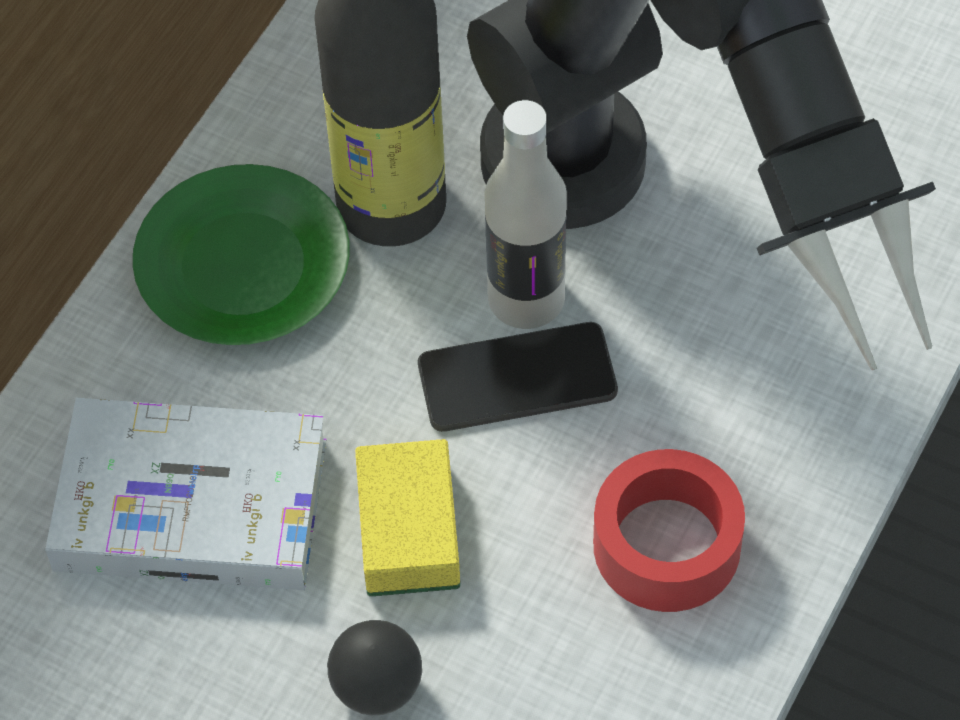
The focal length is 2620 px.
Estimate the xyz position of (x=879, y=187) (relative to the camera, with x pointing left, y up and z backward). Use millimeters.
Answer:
(-267, 115, -1750)

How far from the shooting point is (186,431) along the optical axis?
1.934 m

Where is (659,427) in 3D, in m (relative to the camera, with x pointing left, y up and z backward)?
(-0.135, -0.051, -1.968)

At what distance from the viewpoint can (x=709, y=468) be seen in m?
1.894

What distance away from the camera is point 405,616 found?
1890mm

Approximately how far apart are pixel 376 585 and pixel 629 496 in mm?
195

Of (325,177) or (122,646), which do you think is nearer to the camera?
(122,646)

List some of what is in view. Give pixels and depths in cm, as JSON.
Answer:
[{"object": "book", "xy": [187, 494], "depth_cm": 190.7}]

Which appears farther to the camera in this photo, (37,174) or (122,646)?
(37,174)

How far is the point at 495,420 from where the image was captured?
1.969 meters

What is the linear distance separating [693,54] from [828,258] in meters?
0.449

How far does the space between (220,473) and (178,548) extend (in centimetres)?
6.7

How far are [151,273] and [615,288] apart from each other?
36.0 cm

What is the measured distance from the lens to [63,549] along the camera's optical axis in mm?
1885

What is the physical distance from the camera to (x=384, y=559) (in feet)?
6.137

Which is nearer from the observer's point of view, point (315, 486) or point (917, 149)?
point (315, 486)

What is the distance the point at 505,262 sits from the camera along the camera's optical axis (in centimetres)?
194.4

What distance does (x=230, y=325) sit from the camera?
201.0 cm
